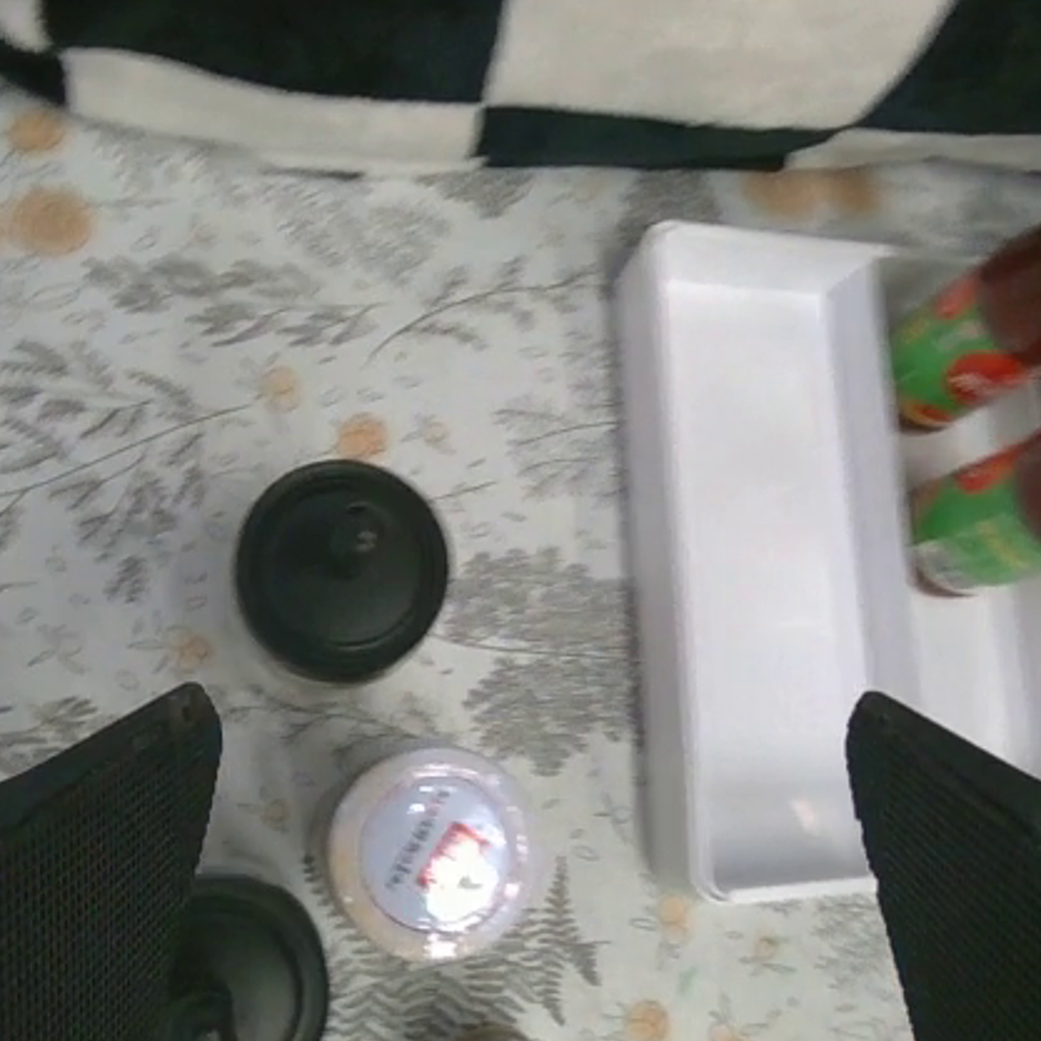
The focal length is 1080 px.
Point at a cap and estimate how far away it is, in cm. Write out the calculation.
Pixel: (345, 552)
Edge pixels: (263, 645), (415, 494)
Apparent span = sqrt((415 - 263)^2 + (645 - 494)^2) = 214 px
Real span ≈ 6.0 cm
Depth = focal length * real span / apparent span = 1080 * 6.0 / 214 = 30.3 cm
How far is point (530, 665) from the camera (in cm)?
42.4
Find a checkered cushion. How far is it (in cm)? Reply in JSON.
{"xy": [338, 66], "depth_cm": 36.7}
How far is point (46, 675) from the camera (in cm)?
37.5
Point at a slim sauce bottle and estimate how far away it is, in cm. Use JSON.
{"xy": [1019, 315], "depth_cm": 39.9}
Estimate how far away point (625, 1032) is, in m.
0.405
